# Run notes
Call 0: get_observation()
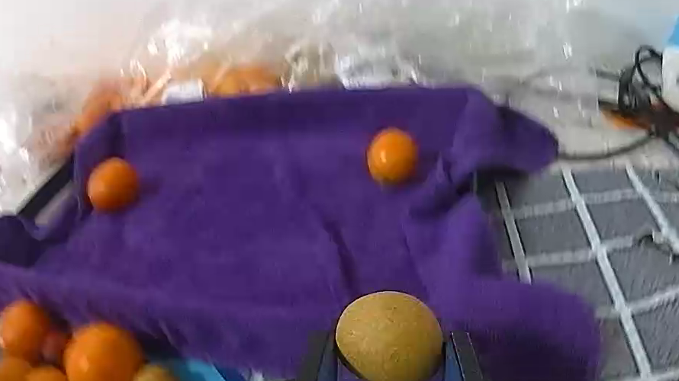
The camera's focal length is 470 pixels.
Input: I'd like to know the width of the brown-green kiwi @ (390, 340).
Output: 1.1 inches.
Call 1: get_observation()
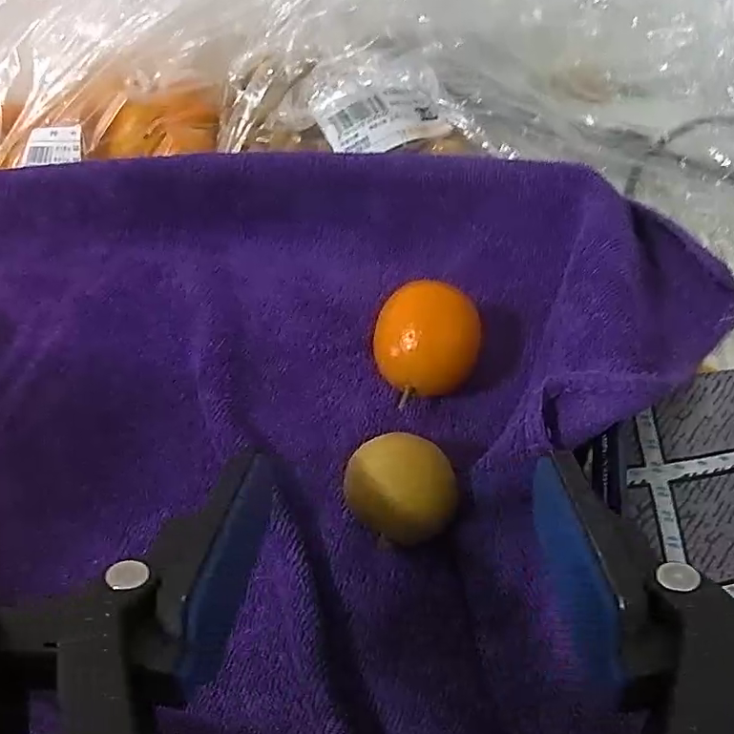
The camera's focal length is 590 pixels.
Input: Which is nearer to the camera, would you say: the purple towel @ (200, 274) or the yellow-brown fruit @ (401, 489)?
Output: The yellow-brown fruit.
